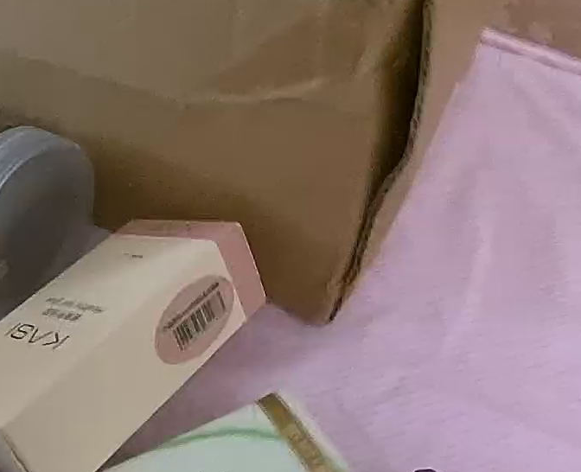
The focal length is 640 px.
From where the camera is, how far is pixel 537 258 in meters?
0.216

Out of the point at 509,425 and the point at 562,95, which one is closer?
the point at 509,425

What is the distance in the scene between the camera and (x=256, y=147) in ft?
0.484

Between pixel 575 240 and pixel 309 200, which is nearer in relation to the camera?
pixel 309 200

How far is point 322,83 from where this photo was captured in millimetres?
129

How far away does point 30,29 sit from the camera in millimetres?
147

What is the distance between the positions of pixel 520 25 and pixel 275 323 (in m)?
0.286

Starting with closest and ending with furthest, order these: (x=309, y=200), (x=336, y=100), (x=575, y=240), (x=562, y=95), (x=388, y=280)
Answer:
1. (x=336, y=100)
2. (x=309, y=200)
3. (x=388, y=280)
4. (x=575, y=240)
5. (x=562, y=95)

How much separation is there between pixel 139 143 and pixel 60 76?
27 mm

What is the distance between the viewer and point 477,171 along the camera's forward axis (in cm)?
24.6

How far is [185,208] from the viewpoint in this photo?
17.1 cm

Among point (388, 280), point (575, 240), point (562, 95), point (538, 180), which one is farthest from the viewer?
point (562, 95)

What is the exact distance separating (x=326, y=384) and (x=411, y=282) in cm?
4.8

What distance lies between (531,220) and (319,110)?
0.128 m

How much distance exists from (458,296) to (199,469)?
105 mm

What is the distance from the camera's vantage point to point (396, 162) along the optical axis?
0.492 feet

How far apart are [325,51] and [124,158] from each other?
6.9 centimetres

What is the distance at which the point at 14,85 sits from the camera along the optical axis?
0.538ft

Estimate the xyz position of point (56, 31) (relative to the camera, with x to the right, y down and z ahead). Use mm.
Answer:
(-55, -52, 145)

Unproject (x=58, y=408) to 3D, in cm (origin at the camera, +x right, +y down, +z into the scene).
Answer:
(-4.5, 3.3, 11.7)

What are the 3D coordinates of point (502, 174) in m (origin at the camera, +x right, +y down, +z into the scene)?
(0.085, -0.026, 0.248)

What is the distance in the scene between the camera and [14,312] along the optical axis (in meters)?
0.147

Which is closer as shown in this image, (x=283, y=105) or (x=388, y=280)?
(x=283, y=105)
